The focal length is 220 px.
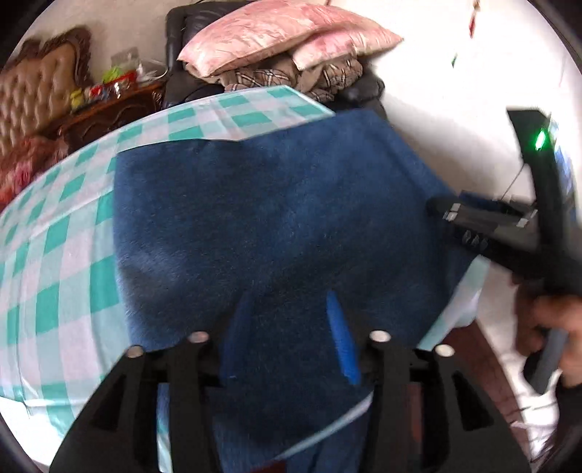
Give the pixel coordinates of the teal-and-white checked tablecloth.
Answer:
(55, 255)

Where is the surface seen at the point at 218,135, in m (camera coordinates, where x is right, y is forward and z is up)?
(-0.105, 0.289, 0.151)

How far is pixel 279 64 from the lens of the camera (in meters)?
0.621

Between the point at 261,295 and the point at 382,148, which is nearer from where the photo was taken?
the point at 261,295

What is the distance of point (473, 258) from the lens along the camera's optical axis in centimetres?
16.6

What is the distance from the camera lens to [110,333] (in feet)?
0.400

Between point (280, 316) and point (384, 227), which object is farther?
point (384, 227)

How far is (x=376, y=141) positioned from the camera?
0.233m

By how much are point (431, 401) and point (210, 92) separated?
75.2 cm

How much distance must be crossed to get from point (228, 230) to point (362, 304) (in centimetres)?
11.0

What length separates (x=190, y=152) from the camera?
221 millimetres

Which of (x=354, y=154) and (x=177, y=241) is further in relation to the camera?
(x=354, y=154)

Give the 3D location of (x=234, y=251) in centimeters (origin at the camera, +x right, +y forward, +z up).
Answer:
(-4.0, 15.6, -0.8)

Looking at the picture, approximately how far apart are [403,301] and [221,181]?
0.184 metres

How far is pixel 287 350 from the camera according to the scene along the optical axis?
11.9 cm

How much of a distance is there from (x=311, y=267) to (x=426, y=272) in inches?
3.73

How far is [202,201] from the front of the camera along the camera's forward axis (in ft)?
0.591

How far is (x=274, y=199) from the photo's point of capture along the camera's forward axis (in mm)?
188
